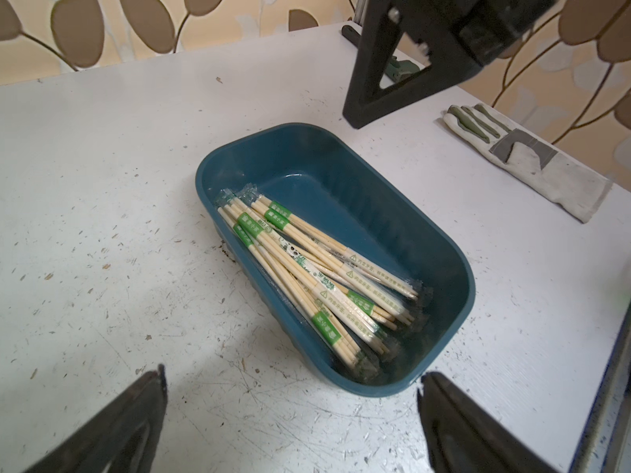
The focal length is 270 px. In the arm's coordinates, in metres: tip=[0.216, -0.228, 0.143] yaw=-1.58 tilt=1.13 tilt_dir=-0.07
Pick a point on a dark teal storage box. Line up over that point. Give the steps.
Dark teal storage box: pixel (304, 168)
Going straight down, the gripper lands at: (269, 419)
Offset right in the image ≈ 0.031 m
Offset up in the image ≈ 0.263 m
Image right, in the arm's axes = (cos(yaw), sin(yaw)) = (cos(-1.58), sin(-1.58)) = (-0.009, -1.000)
Image up, in the arm's axes = (-sin(yaw), cos(yaw)) = (1.000, -0.009)
Move = offset right × image right + offset up × image up = 0.031 × (-0.009, -1.000) + 0.263 × (1.000, -0.009) = (0.263, -0.033) m
Goal = tip + move = (0.216, -0.228) + (0.263, -0.033) = (0.479, -0.261) m
Length of the move = √(0.263² + (-0.033)²) = 0.265 m
Lined up already (within 0.02 m)? 0.265 ≥ 0.02, so no
